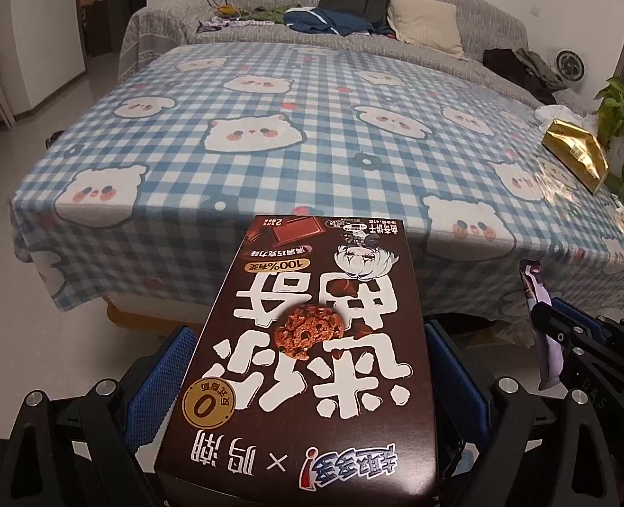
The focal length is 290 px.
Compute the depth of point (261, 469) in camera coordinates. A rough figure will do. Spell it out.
seven centimetres
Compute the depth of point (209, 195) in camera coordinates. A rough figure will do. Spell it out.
twenty-two centimetres
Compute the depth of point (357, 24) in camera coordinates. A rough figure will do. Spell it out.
one hundred three centimetres
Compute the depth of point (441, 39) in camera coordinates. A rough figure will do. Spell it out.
one hundred eleven centimetres
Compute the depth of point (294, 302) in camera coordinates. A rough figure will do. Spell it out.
twelve centimetres
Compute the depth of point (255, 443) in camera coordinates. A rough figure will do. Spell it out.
seven centimetres
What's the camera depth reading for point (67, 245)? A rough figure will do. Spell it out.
twenty-three centimetres
